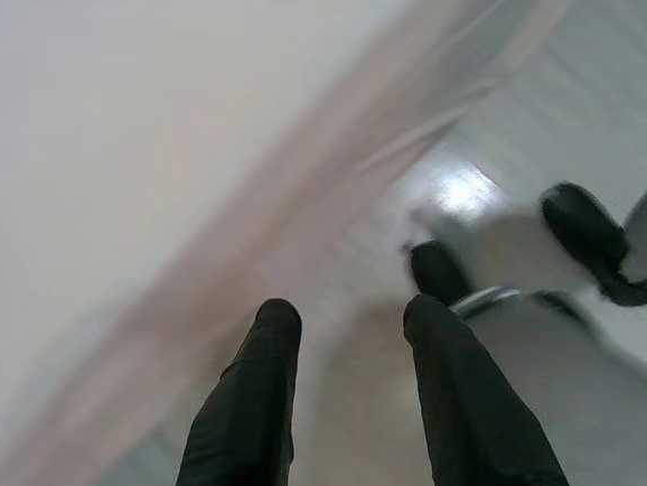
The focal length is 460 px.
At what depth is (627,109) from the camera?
58.0 cm

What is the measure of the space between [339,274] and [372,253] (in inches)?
2.08

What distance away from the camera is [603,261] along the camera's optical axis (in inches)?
22.66

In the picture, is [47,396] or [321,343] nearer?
[47,396]

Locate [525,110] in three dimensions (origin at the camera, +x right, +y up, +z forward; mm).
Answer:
(262, 172, 596)

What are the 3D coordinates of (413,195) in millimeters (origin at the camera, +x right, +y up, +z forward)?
(120, 63, 615)

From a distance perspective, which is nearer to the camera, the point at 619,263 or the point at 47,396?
the point at 47,396

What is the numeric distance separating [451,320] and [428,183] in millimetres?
543

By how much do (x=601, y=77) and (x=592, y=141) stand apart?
0.263 ft

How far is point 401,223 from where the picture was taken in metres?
0.62

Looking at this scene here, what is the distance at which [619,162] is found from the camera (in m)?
0.59

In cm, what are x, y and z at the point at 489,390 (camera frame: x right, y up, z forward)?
(2.6, -2.3, 7.0)

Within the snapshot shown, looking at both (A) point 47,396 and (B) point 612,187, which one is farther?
(B) point 612,187

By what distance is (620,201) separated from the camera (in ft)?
1.93

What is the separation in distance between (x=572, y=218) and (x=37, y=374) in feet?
1.97

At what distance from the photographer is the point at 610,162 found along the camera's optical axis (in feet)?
1.93

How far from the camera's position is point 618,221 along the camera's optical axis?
58.8 centimetres

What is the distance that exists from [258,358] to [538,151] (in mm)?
609

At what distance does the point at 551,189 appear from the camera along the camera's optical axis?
1.940 ft

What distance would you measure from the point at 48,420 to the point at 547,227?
589mm

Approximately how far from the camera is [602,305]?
1.944ft
